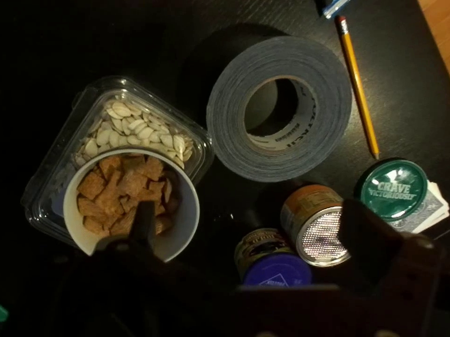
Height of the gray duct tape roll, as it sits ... 5.1 cm
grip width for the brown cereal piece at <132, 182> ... 1.9 cm
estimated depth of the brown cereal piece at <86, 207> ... 29.9 cm
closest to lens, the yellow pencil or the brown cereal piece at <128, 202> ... The brown cereal piece
